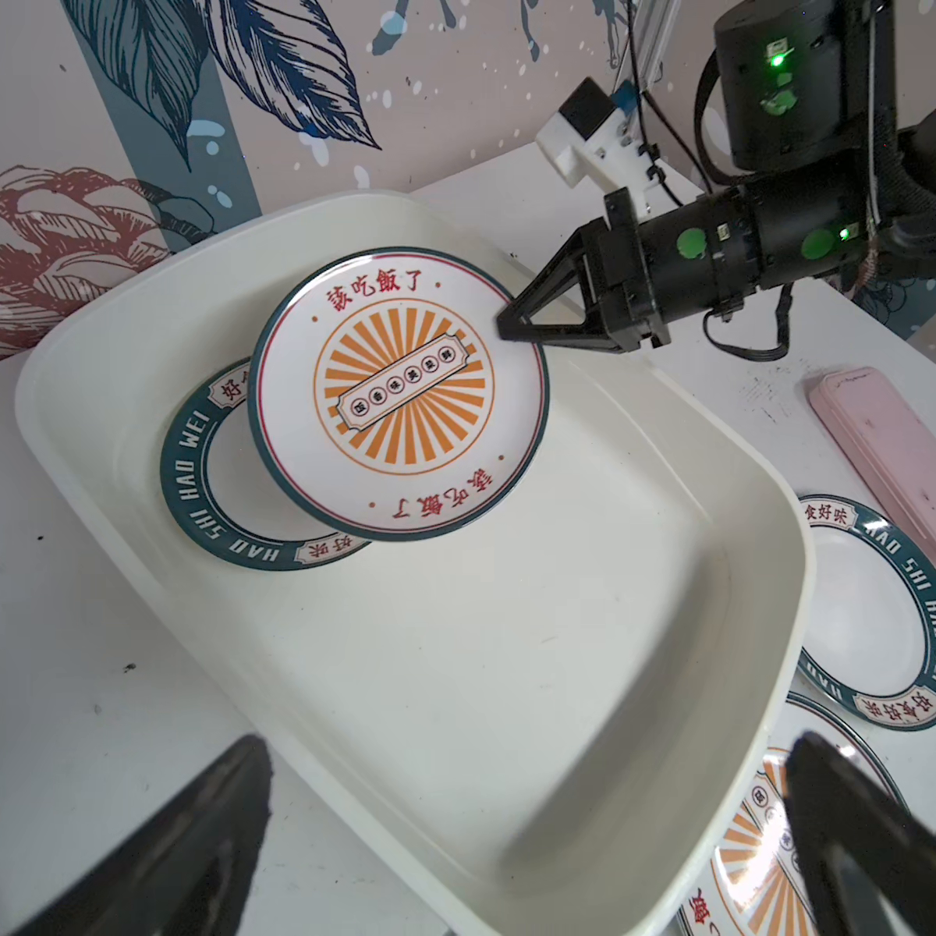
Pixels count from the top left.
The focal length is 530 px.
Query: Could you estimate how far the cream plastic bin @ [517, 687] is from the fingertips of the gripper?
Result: Approx. 27.7 cm.
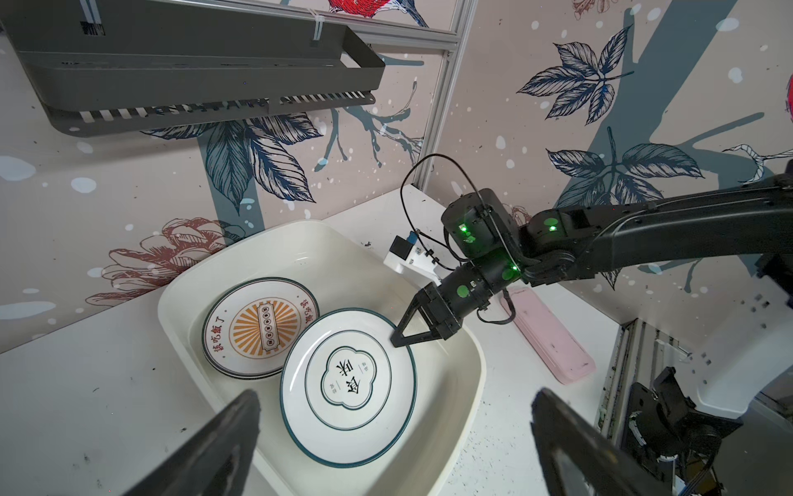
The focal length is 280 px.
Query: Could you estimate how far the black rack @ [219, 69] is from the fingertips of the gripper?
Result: Approx. 35.0 cm.
